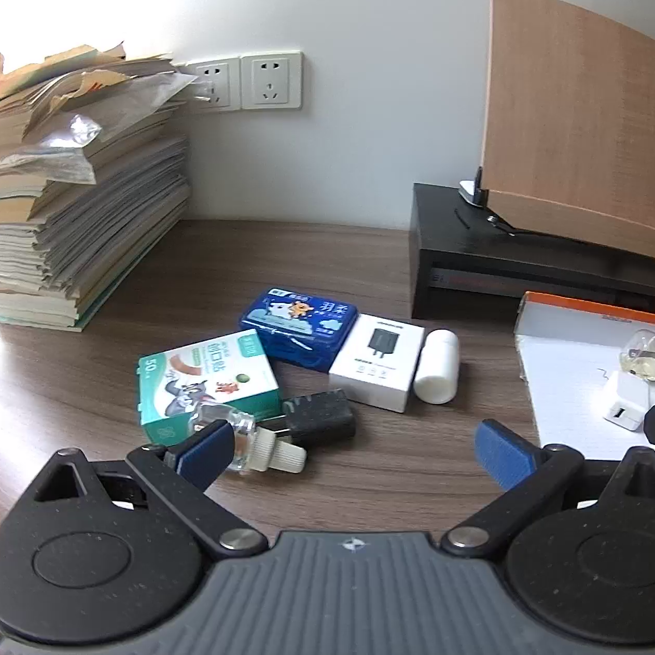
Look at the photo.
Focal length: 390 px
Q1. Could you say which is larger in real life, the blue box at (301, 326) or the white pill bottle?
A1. blue box

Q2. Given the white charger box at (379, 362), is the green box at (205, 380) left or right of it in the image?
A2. left

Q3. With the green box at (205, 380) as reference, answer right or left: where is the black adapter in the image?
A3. right

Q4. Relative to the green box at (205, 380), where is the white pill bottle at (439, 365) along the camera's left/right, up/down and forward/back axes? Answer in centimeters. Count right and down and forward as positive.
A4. 16.6, -1.0, 2.5

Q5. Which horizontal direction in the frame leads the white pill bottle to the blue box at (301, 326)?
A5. left

